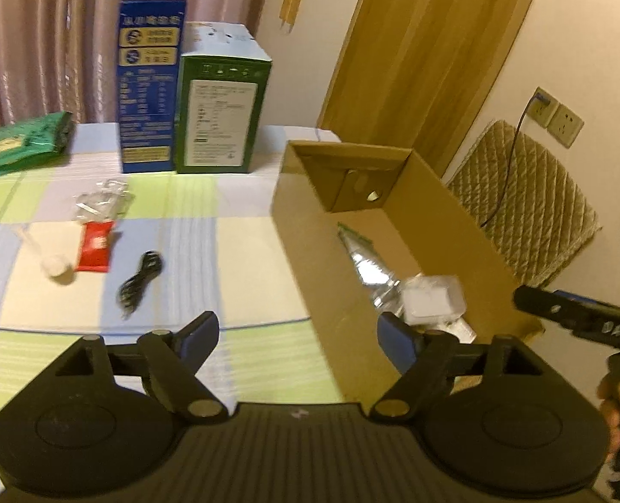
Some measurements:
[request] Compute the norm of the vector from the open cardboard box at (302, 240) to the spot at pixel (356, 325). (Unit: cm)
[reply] 13.3cm
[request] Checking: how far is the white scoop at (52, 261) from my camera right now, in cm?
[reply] 30.6cm
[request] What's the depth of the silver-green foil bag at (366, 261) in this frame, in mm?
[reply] 371mm
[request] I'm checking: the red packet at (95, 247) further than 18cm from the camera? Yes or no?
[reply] yes
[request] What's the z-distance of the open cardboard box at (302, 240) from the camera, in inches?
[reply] 14.8in
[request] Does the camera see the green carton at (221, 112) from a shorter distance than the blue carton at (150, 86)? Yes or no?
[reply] no
